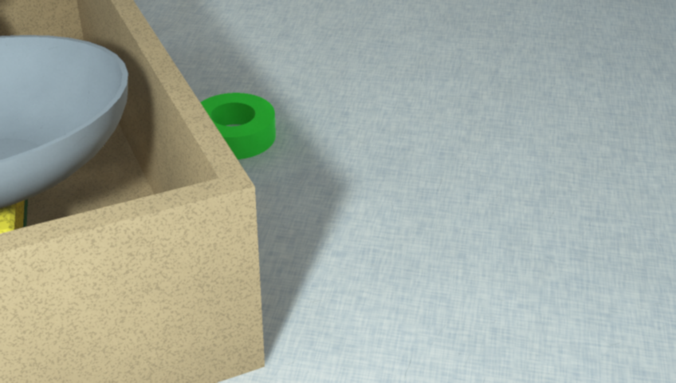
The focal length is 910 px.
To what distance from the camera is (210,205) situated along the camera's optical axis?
1.342 feet

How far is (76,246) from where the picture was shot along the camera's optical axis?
1.280 ft

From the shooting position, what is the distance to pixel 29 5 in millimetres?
699

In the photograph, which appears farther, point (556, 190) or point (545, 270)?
point (556, 190)

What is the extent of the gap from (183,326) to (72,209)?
0.18 m

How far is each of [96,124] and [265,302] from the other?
0.15 meters

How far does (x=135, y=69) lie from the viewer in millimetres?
550

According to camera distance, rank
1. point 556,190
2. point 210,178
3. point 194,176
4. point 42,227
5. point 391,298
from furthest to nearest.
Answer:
point 556,190, point 391,298, point 194,176, point 210,178, point 42,227

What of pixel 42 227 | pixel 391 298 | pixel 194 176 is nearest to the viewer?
pixel 42 227

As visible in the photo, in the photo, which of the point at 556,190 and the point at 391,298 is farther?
the point at 556,190

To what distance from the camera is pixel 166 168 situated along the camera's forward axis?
1.762 ft

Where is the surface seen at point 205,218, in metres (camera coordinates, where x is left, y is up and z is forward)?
(0.060, -0.012, 0.412)

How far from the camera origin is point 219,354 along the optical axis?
0.47 meters

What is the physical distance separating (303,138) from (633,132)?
244 mm

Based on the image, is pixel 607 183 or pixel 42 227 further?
pixel 607 183

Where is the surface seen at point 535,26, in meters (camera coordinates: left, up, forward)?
(-0.176, 0.146, 0.809)

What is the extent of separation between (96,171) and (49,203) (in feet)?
0.14

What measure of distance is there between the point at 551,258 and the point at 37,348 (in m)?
0.31

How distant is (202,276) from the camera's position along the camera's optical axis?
0.43m

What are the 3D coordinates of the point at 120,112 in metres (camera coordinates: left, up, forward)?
(0.112, 0.040, 0.467)

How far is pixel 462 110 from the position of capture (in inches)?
27.36

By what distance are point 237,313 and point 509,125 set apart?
307mm

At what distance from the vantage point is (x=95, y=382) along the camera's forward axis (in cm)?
43.9
